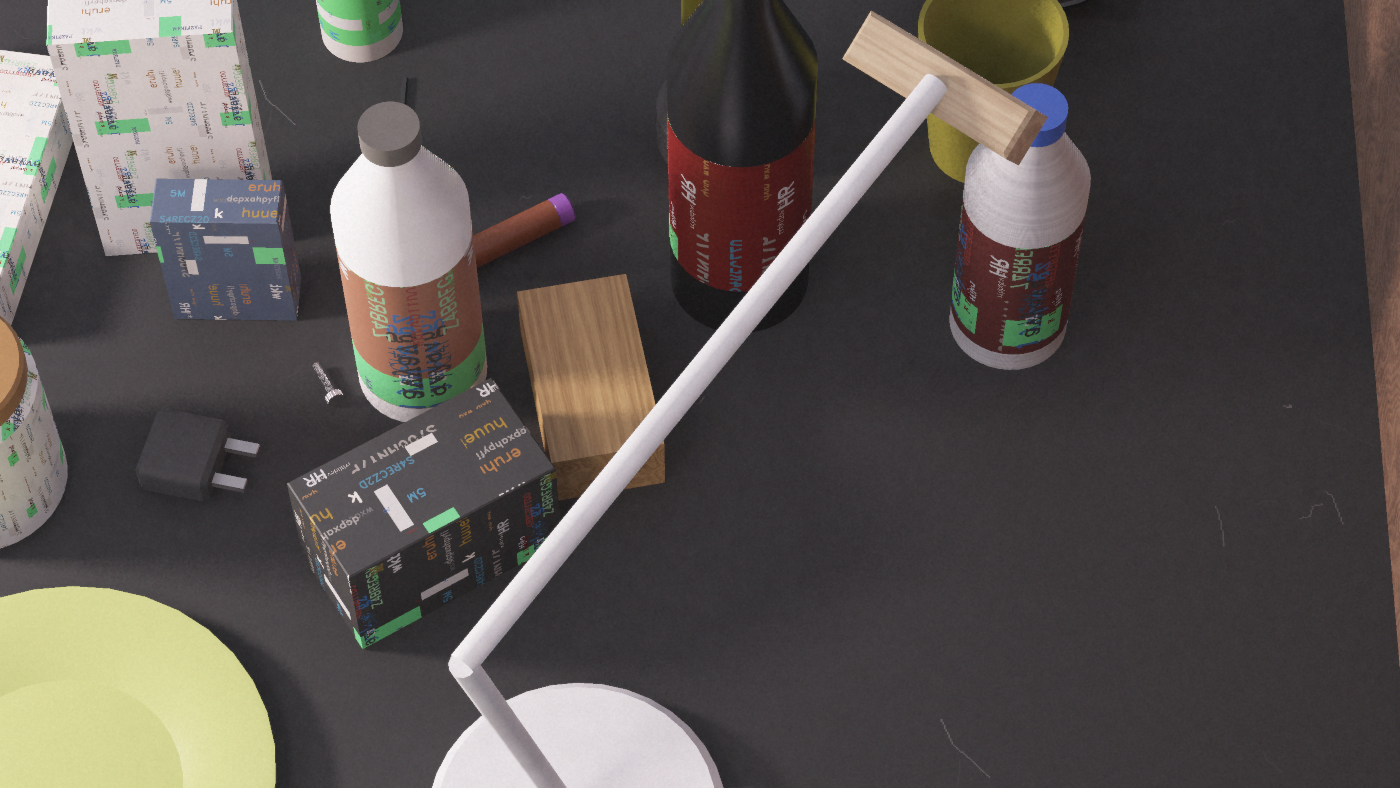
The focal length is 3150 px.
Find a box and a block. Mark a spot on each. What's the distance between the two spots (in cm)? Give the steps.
Box: pixel (426, 511), depth ≈ 156.6 cm
Block: pixel (587, 378), depth ≈ 165.2 cm
Gap in the image plane ≈ 10.2 cm
Depth gap = 165.2 − 156.6 = 8.6 cm
Straight-line distance = √(gap in the image plane² + depth gap²) = √(10.2² + 8.6²) = 13.3 cm
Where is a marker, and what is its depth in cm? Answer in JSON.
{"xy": [522, 228], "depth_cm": 173.3}
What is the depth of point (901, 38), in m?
1.399
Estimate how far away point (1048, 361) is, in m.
1.703
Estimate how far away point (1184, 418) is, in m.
1.683
